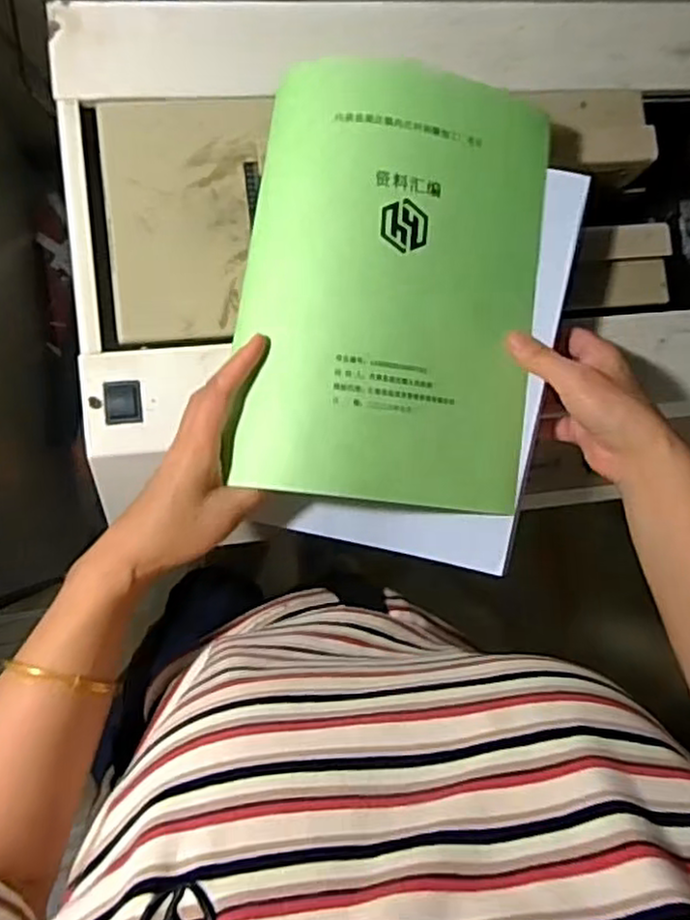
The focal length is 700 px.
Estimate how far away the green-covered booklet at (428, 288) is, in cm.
48.4
